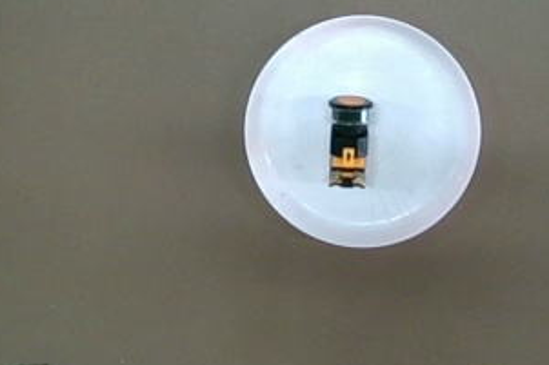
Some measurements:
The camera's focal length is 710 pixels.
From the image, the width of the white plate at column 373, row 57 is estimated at 18.2 cm.
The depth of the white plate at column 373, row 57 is 54.9 cm.
